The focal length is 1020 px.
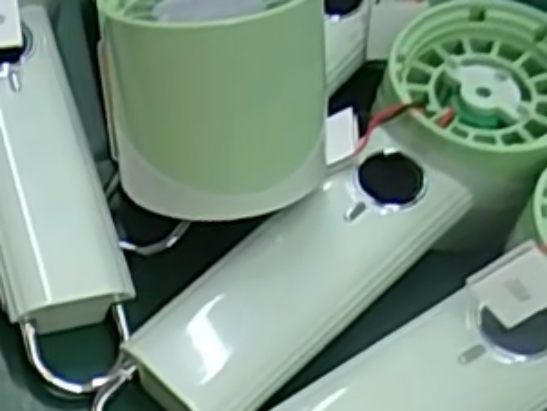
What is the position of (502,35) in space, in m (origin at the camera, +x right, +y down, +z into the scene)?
(0.074, -0.055, 0.357)

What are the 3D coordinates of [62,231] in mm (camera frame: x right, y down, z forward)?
(-64, 8, 304)

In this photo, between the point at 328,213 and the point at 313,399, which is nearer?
the point at 313,399

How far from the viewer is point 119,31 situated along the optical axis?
0.272m

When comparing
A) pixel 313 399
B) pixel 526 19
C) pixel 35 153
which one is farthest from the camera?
pixel 526 19

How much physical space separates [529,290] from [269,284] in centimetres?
7.1

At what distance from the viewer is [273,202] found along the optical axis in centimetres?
29.2

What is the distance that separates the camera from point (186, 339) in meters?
0.291

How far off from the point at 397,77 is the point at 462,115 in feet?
0.081

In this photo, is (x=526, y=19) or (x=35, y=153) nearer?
(x=35, y=153)

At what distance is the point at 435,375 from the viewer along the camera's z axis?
29.3 centimetres

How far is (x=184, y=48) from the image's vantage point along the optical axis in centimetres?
27.3

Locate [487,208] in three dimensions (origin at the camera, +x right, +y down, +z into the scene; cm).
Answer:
(6.7, 0.1, 34.3)

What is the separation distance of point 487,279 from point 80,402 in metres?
0.123

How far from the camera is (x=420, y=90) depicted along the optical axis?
0.348m

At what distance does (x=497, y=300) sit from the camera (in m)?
0.294

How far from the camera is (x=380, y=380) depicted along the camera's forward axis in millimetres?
293

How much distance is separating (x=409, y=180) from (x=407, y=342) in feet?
0.184

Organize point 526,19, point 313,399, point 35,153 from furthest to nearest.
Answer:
point 526,19 → point 35,153 → point 313,399

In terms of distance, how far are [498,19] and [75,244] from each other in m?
0.159

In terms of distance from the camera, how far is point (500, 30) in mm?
357
